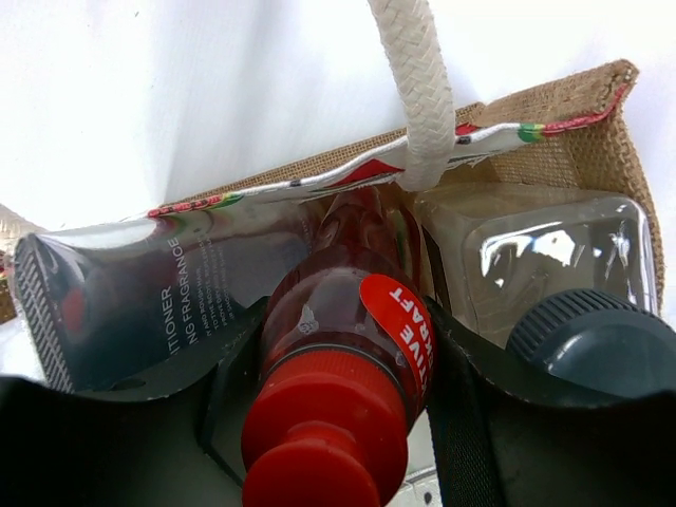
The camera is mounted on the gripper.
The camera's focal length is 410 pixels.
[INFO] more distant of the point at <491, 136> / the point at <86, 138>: the point at <86, 138>
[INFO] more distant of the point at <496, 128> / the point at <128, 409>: the point at <496, 128>
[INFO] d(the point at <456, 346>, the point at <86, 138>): 286 millimeters
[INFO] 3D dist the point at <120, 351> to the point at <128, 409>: 42 millimeters
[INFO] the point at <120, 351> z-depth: 87 millimeters
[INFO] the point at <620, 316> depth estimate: 84 millimeters
